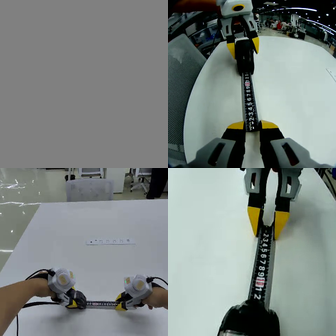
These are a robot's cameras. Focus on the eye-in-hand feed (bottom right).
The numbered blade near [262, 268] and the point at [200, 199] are 9.8 in apart.
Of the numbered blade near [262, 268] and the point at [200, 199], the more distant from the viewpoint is the point at [200, 199].
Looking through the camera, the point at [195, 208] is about 12.2 in away.
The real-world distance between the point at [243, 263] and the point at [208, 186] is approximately 11.5 in.
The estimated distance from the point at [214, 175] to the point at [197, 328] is 17.7 in.
